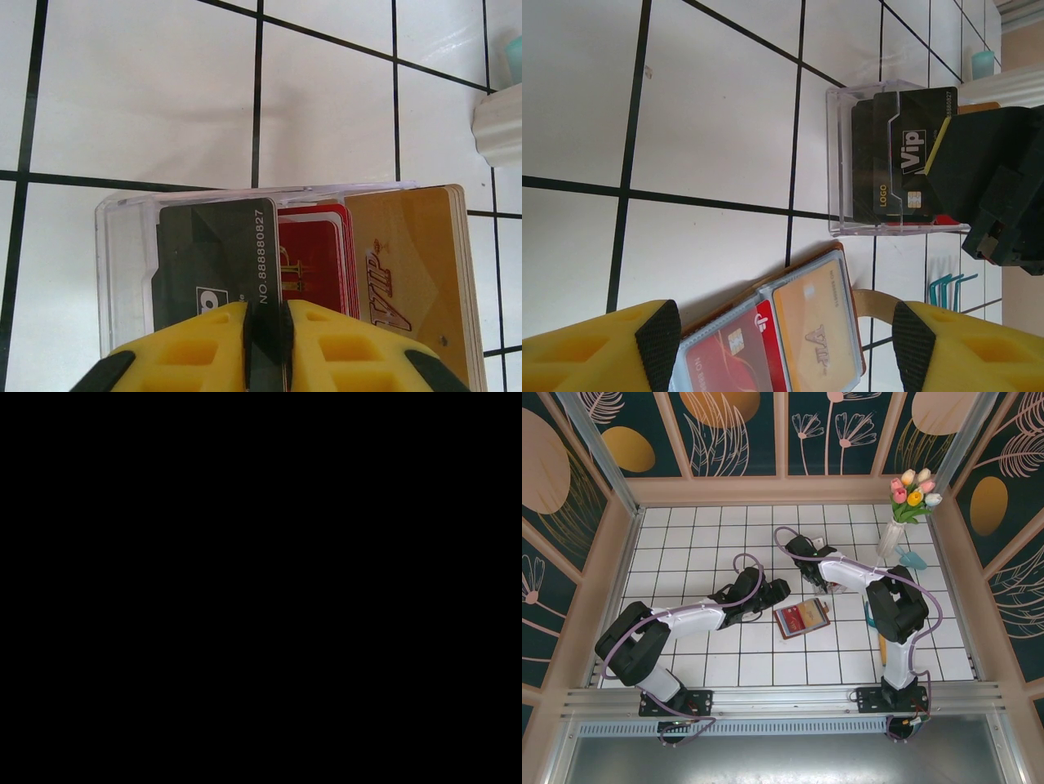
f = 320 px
Does the end effector need a leftward or rightward shift to align with the black card seen at (906, 148)? Reply in plain English.
=> To center on the black card seen at (906, 148), the arm must translate right.
Measured only along the gripper's pointing direction, how far away from the fingertips is the black card seen at (906, 148)? Round it. Reply in plain English.
=> The axial distance from the jaws to the black card seen at (906, 148) is 14 centimetres.
What is the projected distance from the fingertips to the orange-gold card seen at (816, 331) along the approach direction? Round it. Reply in plain English.
=> To be level with the orange-gold card seen at (816, 331), the gripper must still advance 7 centimetres.
